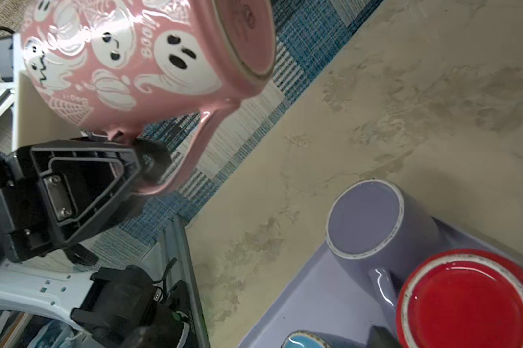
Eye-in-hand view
In photo terms, if a rope tied to the red mug at column 483, row 329 is pulled leftwards, does the red mug at column 483, row 329 move away from the centre or toward the centre? Format: JSON
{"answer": "toward the centre"}
If the lavender mug at column 381, row 233 were pushed sideways until it fit snugly against the red mug at column 483, row 329, which way would it travel in the photo, left or right? Format: JSON
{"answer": "right"}
If the pink mug at column 150, row 39 rolls and bumps the lavender mug at column 381, row 233, does the lavender mug at column 381, row 233 get pushed left or right as the camera sees it? Format: JSON
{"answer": "right"}
Should a person facing the camera turn left to look at the pink mug at column 150, row 39? Format: JSON
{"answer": "no"}
